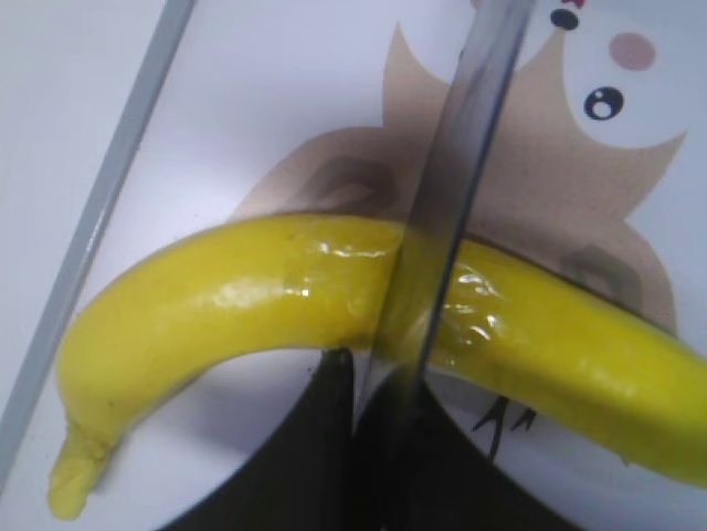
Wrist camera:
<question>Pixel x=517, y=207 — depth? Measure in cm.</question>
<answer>Around 16.2 centimeters.</answer>
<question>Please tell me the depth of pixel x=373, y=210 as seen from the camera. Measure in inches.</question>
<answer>Approximately 6.4 inches.</answer>
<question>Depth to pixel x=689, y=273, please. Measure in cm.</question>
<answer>Roughly 16.3 centimeters.</answer>
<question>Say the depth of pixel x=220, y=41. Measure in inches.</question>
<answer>Somewhere near 6.4 inches.</answer>
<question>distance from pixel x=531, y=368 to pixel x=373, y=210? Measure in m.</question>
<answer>It's about 0.062 meters.</answer>
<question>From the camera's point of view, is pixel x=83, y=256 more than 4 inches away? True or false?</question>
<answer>True</answer>
